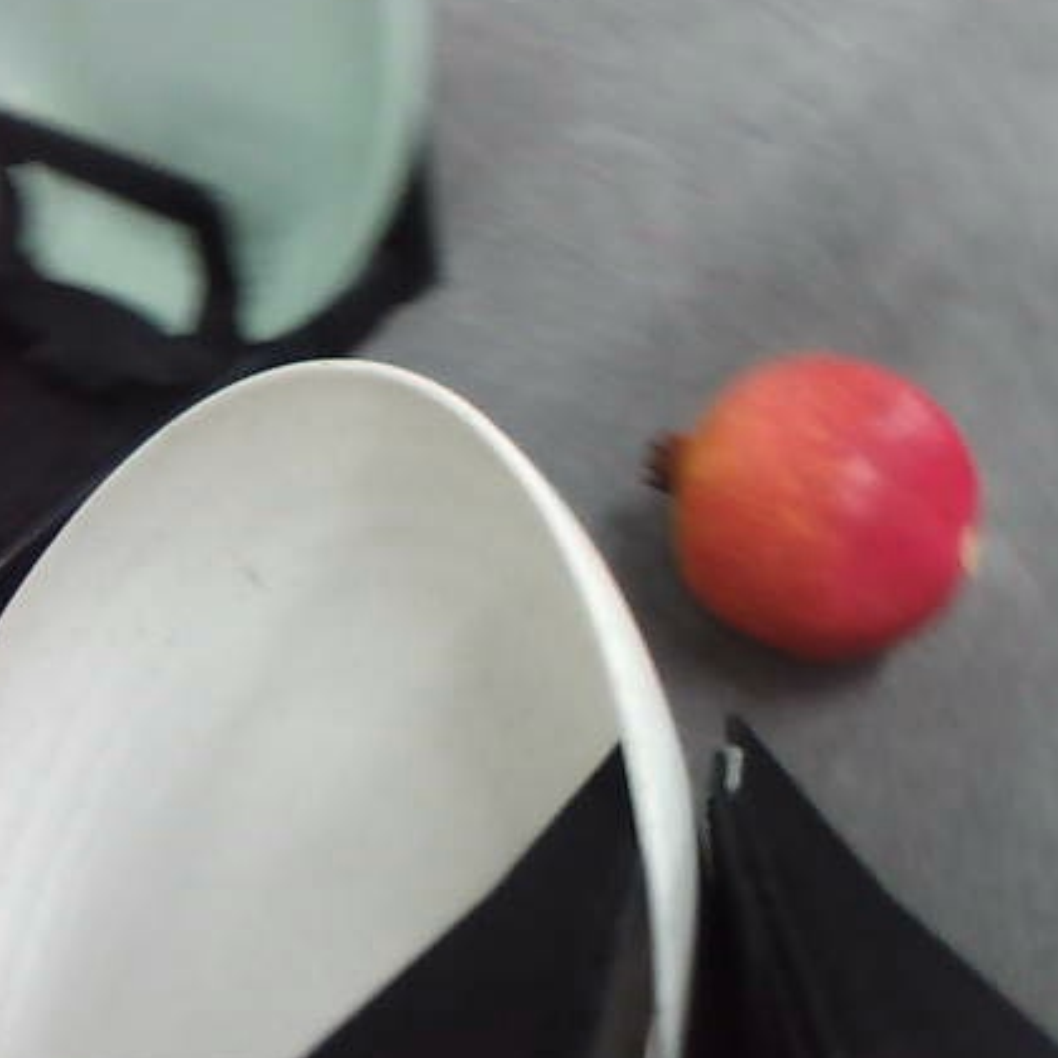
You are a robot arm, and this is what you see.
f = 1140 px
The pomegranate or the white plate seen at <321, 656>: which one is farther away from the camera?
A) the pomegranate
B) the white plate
A
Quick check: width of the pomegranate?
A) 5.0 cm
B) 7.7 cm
B
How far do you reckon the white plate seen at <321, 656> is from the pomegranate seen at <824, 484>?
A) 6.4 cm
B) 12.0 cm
B
